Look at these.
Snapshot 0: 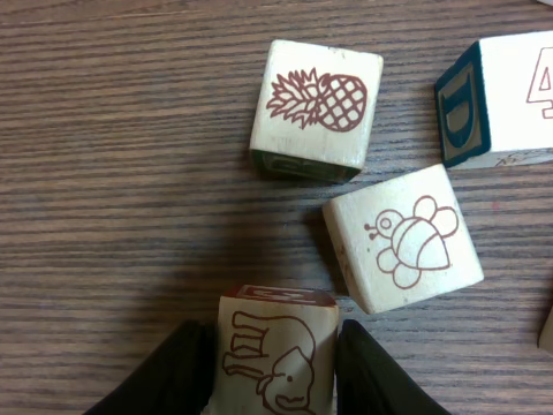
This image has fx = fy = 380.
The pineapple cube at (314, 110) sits 97 millimetres from the camera.
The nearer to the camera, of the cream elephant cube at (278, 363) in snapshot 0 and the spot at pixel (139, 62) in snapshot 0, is the cream elephant cube at (278, 363) in snapshot 0.
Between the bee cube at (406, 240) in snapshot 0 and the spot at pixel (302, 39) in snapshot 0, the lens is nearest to the bee cube at (406, 240) in snapshot 0.
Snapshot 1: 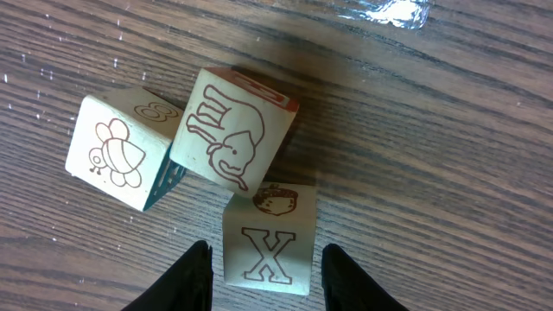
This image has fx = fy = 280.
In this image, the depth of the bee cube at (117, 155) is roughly 89 millimetres.
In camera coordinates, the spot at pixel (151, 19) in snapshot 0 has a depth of 134 millimetres.
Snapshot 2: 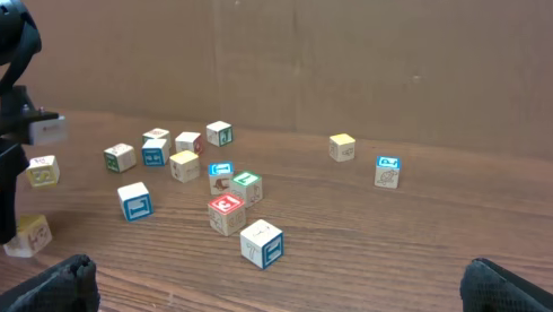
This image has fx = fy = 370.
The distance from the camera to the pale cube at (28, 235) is 383 millimetres.
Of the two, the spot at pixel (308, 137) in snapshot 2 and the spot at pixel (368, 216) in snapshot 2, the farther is the spot at pixel (308, 137) in snapshot 2.
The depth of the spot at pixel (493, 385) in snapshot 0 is 119 millimetres.
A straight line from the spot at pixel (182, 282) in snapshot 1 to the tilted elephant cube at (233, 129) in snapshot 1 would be 42 millimetres long.
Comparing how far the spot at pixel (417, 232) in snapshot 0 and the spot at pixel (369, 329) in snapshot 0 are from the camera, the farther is the spot at pixel (369, 329) in snapshot 0.
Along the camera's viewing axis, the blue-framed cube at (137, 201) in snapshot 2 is 428 millimetres out.
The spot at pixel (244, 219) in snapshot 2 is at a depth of 415 millimetres.
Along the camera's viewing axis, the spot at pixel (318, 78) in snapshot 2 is 605 millimetres out.
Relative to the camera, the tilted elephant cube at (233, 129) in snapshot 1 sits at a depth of 81 millimetres.
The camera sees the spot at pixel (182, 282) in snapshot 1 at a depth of 64 millimetres.
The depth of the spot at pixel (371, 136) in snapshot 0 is 126 millimetres.
